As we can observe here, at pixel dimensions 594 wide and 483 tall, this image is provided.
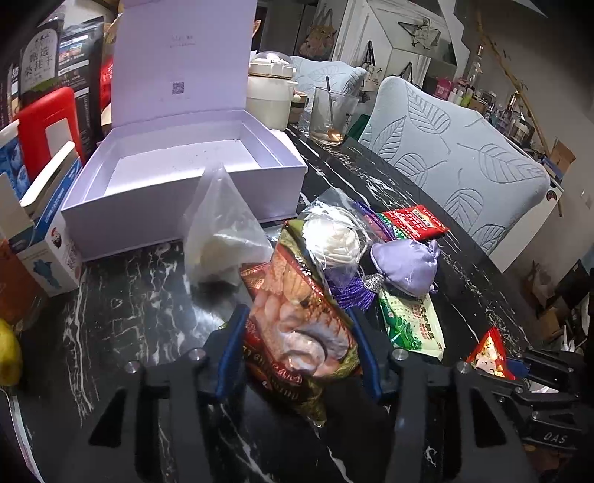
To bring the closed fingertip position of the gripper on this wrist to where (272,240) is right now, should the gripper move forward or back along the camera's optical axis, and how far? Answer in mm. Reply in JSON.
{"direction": "forward", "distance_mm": 69}

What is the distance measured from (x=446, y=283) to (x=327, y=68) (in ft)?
2.606

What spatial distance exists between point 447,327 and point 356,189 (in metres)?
0.215

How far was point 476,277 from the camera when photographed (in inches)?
9.02

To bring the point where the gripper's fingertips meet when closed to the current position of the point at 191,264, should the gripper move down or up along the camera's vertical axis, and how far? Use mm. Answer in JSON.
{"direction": "up", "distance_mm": 26}

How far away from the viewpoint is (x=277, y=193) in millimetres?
201

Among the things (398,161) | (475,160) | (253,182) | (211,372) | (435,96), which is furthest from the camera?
(435,96)

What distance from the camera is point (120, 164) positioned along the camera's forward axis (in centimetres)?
24.9

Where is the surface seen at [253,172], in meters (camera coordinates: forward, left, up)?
(0.173, 0.035, 0.063)

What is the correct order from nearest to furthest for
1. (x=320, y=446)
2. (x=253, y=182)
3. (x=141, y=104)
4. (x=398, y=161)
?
(x=320, y=446), (x=253, y=182), (x=141, y=104), (x=398, y=161)

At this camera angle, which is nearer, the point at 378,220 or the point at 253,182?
the point at 253,182

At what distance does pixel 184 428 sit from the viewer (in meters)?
0.041

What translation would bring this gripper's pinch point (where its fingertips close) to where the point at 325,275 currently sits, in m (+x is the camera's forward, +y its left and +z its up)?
(0.036, -0.022, 0.017)

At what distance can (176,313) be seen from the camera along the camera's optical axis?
0.139m

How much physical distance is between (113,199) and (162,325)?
99mm

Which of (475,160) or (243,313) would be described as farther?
(475,160)

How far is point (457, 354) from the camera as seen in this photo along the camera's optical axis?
0.151 m

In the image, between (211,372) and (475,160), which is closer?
(211,372)

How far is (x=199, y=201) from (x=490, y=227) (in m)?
0.448

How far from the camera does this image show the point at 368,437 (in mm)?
102

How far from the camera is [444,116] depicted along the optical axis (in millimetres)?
364

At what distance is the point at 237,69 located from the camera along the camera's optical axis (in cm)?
26.6

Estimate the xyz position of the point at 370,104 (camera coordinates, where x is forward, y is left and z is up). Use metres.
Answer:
(1.855, -0.750, 1.467)

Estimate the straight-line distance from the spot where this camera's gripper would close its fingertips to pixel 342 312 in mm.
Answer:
47

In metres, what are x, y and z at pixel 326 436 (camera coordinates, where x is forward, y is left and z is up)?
(0.102, -0.018, -0.110)

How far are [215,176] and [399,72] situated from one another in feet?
8.790
